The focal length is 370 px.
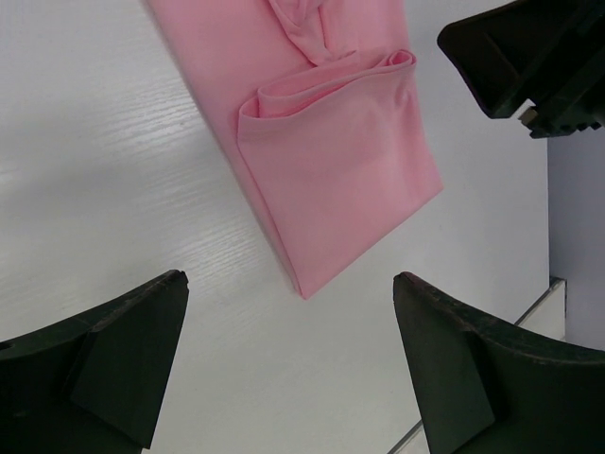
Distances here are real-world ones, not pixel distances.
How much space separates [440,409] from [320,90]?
265 mm

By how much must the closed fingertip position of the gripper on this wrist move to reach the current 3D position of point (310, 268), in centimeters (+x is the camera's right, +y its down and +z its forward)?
(1.1, 1.6, 18.0)

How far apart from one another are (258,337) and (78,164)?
0.609 ft

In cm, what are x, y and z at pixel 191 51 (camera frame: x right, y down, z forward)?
(-7.4, -11.8, 24.0)

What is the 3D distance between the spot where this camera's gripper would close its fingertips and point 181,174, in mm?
139

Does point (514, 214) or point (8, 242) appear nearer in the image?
point (8, 242)

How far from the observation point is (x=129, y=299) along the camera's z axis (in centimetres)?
10.4

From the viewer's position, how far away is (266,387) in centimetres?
32.5

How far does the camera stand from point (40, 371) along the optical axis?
65mm

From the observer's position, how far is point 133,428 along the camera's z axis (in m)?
0.100

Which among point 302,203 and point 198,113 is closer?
point 198,113

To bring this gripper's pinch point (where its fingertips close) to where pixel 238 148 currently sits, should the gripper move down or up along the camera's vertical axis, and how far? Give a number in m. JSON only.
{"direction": "up", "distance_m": 0.077}

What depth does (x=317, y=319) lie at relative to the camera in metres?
0.347

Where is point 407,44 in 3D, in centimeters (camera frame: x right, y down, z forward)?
(9.9, -18.1, 35.5)

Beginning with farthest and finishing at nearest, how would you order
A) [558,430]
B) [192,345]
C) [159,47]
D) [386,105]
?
[386,105] → [192,345] → [159,47] → [558,430]

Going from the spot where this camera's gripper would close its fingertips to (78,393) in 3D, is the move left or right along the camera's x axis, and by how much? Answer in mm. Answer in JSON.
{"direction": "left", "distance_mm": 41}

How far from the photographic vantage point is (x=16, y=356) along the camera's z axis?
6.2 cm

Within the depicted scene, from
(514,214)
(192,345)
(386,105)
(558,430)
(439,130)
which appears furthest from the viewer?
(514,214)

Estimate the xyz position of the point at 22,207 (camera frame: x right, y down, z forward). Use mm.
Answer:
(-156, -14, 202)

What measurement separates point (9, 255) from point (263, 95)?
0.616ft

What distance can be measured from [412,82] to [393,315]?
24.7cm

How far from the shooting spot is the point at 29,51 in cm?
19.3

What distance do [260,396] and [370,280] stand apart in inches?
6.04

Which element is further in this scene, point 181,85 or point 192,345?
point 192,345

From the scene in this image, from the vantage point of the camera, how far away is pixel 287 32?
0.910 feet

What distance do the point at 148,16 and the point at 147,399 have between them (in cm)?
21.9

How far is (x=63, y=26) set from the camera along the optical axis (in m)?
0.199
